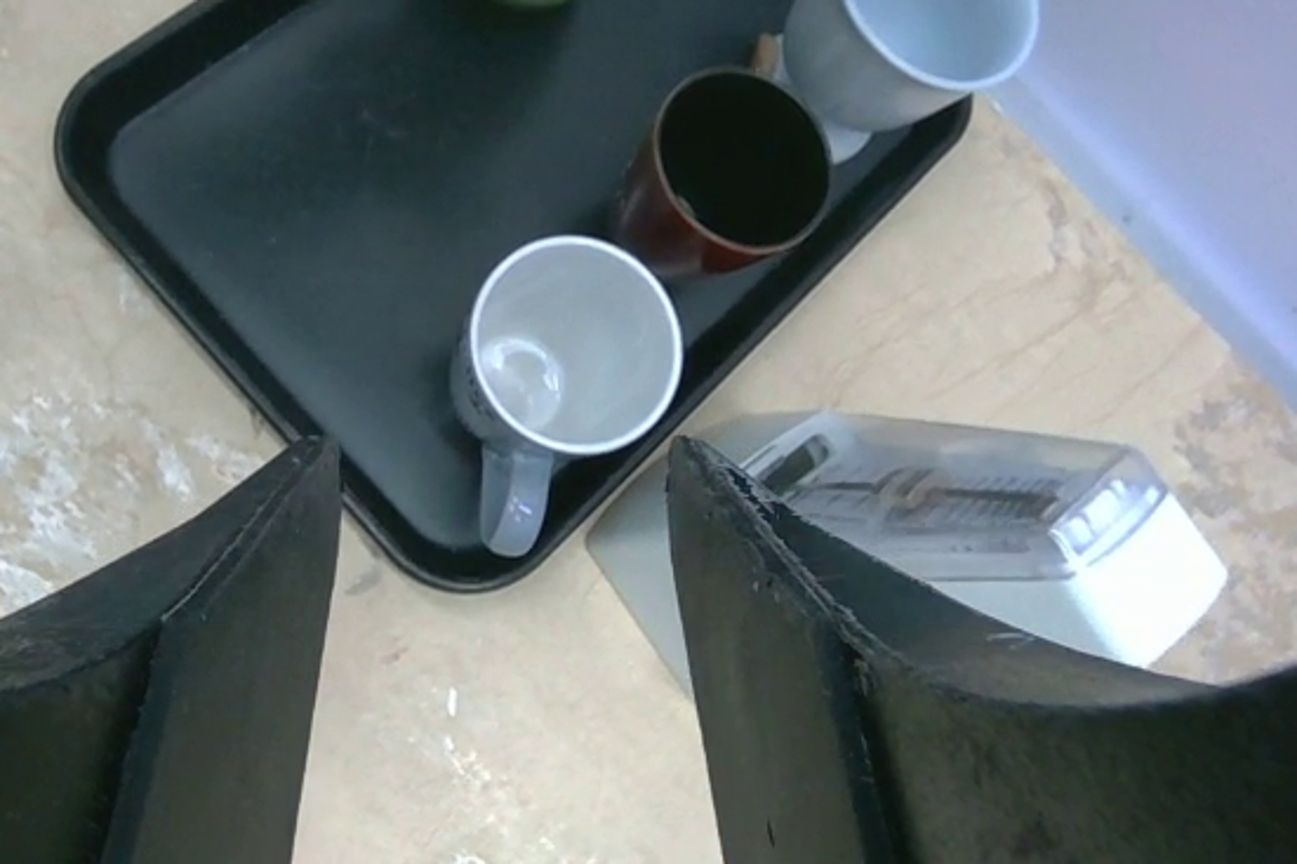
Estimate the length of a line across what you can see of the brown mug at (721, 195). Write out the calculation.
True size ≈ 7.6 cm
Edge pixels: (677, 275), (782, 89)
Size in pixels = √((782 - 677)² + (275 - 89)²) = 214 px
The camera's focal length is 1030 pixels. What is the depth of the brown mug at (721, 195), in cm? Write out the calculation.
Depth = focal length · true size / size in pixels = 1030 · 7.6 / 214 = 36.6 cm
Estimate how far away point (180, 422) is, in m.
0.370
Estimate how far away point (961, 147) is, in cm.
48.4
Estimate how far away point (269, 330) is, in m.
0.384
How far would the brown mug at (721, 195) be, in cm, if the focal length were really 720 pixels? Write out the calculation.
Depth = focal length · true size / size in pixels = 720 · 7.6 / 214 = 25.6 cm
